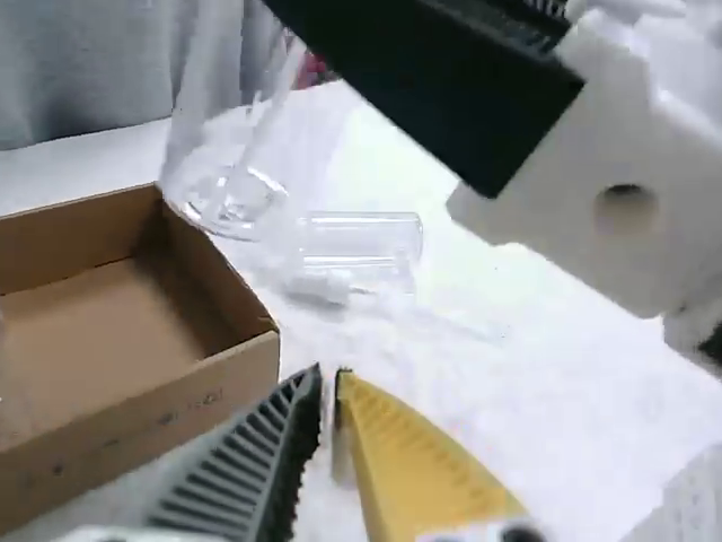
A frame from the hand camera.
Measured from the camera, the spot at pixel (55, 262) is 34.1 cm away.
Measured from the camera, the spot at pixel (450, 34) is 8.7 cm away.
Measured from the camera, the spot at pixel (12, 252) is 32.4 cm away.
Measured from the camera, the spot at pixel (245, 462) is 8.9 cm away.
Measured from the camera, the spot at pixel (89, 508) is 24.9 cm away.
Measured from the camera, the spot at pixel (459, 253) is 40.9 cm away.
